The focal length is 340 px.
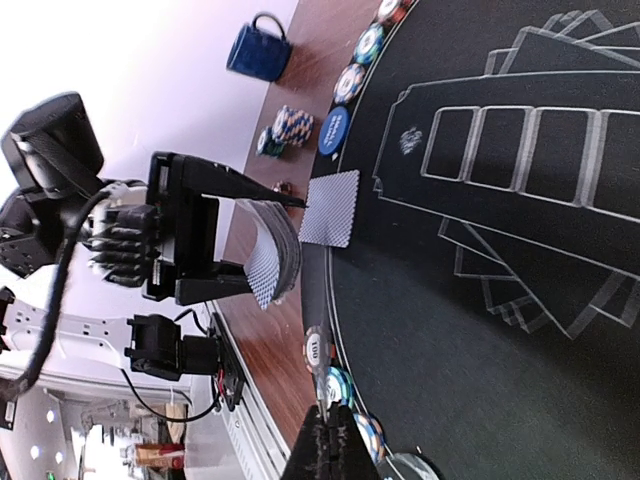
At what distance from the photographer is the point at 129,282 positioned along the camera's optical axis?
13.0 cm

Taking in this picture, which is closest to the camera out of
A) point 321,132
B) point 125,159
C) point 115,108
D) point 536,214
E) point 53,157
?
point 536,214

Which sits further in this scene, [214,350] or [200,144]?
[200,144]

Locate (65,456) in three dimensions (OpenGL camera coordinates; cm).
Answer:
(-248.3, -209.6, -209.8)

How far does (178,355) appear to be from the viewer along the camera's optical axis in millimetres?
438

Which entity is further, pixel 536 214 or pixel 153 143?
pixel 153 143

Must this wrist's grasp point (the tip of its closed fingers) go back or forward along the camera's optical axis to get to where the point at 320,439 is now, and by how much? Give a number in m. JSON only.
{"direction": "back", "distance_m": 0.021}

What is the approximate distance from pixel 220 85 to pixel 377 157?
0.468 metres

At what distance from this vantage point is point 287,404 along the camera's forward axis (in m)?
0.306

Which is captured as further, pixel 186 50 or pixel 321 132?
pixel 186 50

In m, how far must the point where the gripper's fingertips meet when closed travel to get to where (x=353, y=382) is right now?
0.142

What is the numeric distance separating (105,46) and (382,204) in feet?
1.955

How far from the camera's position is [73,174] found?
17.2 centimetres

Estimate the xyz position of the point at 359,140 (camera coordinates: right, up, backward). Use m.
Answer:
(0.028, 0.080, -0.273)

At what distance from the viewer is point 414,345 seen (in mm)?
185

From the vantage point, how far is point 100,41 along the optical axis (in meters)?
0.455

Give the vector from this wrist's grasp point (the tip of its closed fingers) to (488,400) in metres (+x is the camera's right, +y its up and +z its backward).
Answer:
(0.076, -0.023, -0.043)

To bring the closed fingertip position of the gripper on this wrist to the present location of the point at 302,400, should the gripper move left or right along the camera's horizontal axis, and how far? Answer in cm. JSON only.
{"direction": "left", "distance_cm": 2.2}

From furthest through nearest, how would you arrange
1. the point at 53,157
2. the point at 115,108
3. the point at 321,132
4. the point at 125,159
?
1. the point at 125,159
2. the point at 115,108
3. the point at 321,132
4. the point at 53,157

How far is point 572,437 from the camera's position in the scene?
3.74 inches

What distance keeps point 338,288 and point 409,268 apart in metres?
0.076

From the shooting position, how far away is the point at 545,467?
100 mm

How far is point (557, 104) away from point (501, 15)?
0.258 ft

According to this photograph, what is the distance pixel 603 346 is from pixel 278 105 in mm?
499

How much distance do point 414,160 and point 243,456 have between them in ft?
1.342

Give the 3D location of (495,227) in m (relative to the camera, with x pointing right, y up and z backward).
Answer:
(0.084, 0.005, -0.153)

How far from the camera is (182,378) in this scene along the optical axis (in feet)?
2.285
